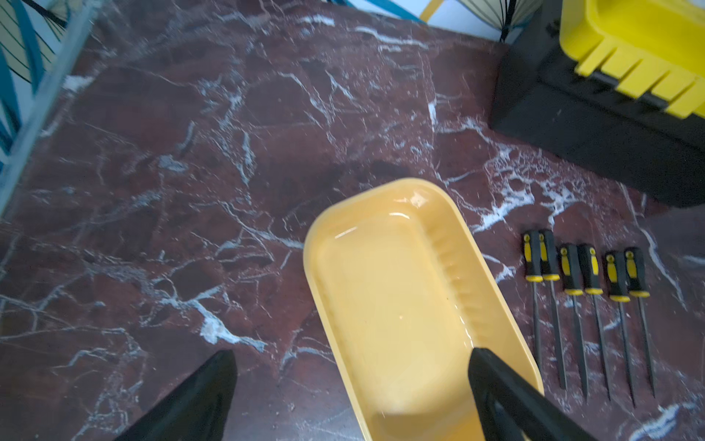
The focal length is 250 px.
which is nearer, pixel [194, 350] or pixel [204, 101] pixel [194, 350]
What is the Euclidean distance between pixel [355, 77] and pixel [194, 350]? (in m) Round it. 0.37m
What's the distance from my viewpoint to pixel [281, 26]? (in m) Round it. 0.36m
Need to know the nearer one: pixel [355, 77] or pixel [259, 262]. pixel [259, 262]
